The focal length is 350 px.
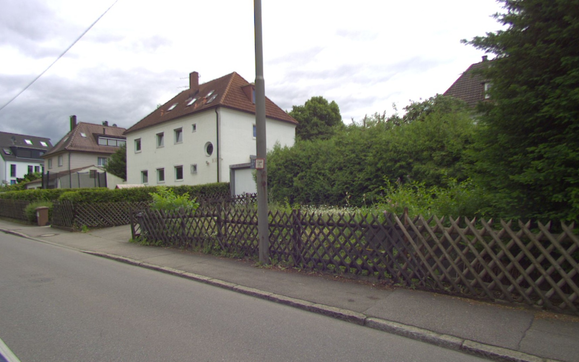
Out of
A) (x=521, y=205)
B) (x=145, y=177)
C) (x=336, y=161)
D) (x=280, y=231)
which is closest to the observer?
(x=521, y=205)

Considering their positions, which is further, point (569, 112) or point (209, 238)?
point (209, 238)

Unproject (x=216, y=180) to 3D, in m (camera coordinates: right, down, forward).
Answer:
(-4.95, -0.05, 23.54)

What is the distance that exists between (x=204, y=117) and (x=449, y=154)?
19.0 m

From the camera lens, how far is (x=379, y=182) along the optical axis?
9937 millimetres

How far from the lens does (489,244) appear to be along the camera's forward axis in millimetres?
4637

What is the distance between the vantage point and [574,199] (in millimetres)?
4300

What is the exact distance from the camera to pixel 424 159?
9316 mm

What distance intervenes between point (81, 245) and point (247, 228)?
6503mm

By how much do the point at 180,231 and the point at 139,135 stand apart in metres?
24.0

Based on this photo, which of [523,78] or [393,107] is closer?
[523,78]

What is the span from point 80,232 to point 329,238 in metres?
11.4

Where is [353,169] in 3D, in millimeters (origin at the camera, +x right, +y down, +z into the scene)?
(1925, -351, 10720)

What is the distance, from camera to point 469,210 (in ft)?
19.4

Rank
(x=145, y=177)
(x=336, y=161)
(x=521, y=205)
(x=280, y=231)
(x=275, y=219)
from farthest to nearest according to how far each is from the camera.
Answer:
1. (x=145, y=177)
2. (x=336, y=161)
3. (x=280, y=231)
4. (x=275, y=219)
5. (x=521, y=205)

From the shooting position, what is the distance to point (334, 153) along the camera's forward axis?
1128cm

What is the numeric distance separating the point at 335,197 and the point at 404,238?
524 cm

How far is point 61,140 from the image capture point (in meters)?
45.7

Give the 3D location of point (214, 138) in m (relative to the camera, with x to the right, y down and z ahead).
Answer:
(-5.18, -2.81, 23.83)

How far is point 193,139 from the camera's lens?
83.0 feet

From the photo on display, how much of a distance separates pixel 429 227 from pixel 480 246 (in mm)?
666

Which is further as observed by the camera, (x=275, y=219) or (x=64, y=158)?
(x=64, y=158)

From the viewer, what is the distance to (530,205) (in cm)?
499
